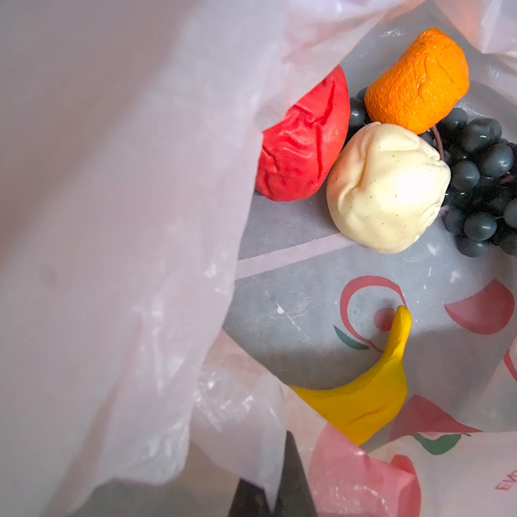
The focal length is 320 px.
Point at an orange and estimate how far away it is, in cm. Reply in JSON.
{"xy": [415, 94], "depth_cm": 17.3}
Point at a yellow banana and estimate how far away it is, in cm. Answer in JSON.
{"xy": [358, 406], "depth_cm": 16.7}
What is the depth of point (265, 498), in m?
0.07
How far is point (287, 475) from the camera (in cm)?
8.1
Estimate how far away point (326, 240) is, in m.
0.20
